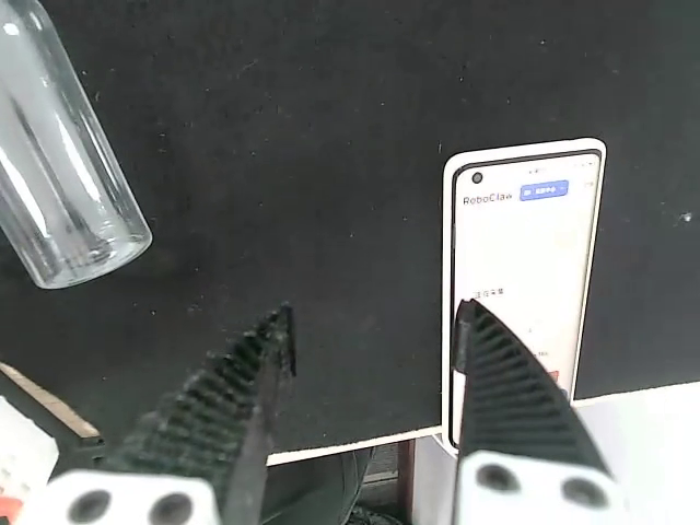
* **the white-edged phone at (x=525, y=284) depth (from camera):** 9.4 inches
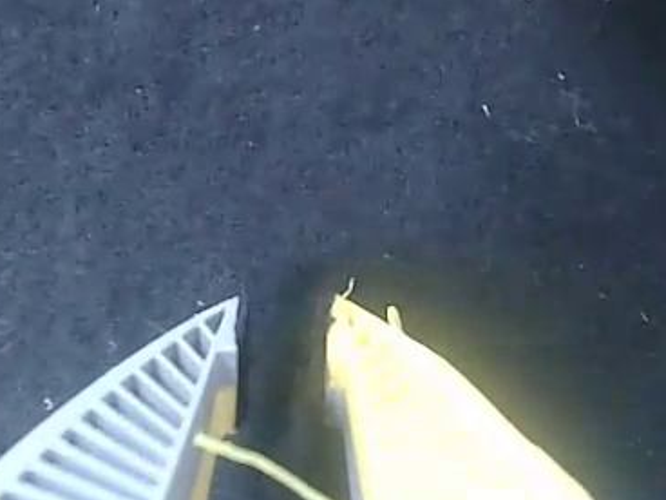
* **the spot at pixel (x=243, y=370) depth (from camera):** 5.2 inches
